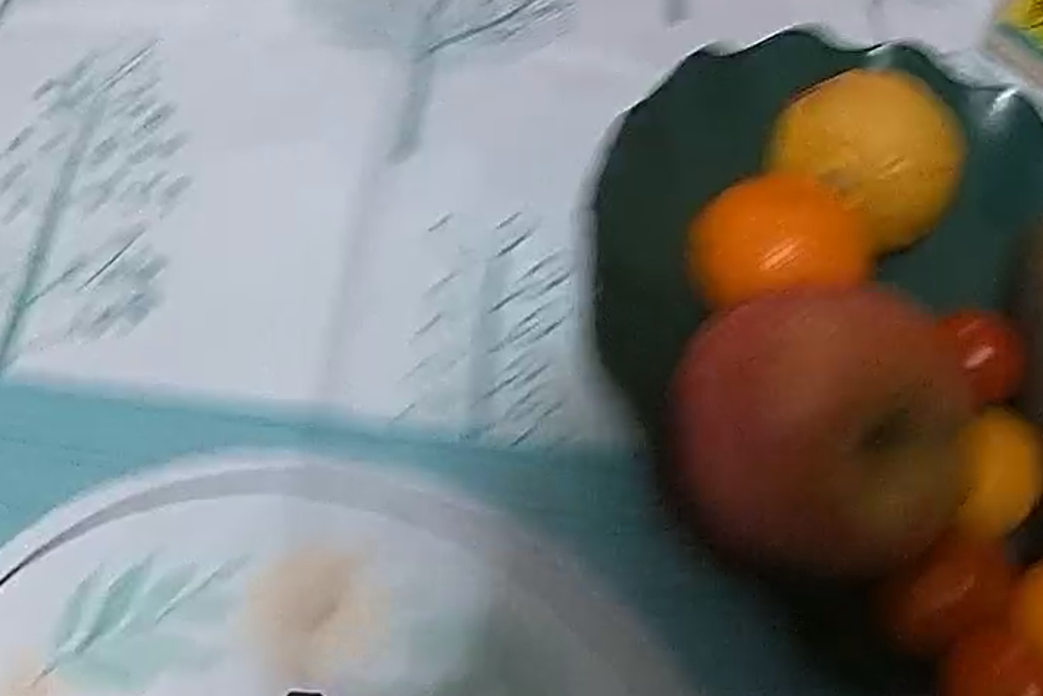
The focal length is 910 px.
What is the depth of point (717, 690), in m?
0.20
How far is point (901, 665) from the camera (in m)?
0.19
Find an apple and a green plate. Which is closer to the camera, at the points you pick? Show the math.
Apple: at (820, 414), depth ≈ 16.6 cm
Green plate: at (696, 134), depth ≈ 25.3 cm
Comparison: 16.6 < 25.3
Answer: apple
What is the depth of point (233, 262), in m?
0.22
